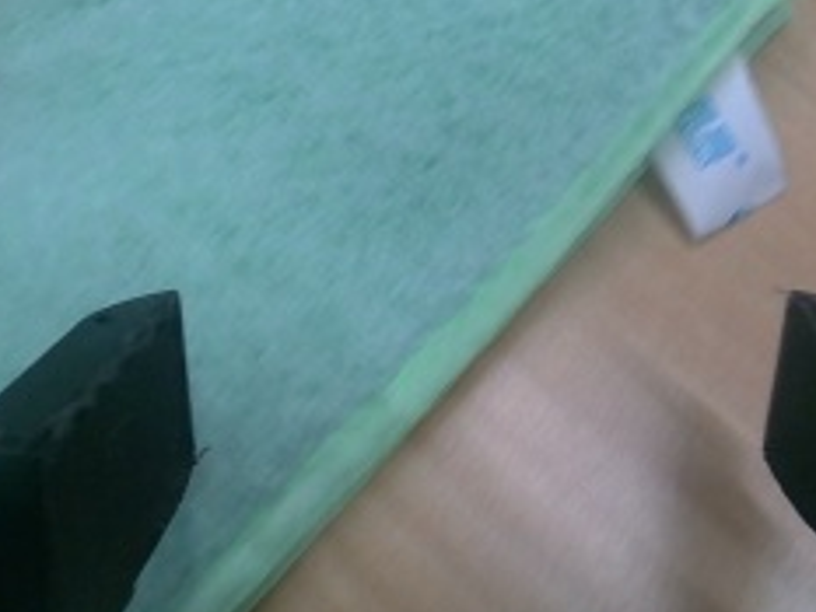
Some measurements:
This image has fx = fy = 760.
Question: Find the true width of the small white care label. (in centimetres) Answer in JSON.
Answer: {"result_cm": 2.1}

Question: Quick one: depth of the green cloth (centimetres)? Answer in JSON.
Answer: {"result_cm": 14.1}

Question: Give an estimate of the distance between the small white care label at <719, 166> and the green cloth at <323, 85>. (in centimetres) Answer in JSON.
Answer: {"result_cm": 7.2}

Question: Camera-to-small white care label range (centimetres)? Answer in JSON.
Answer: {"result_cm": 13.1}

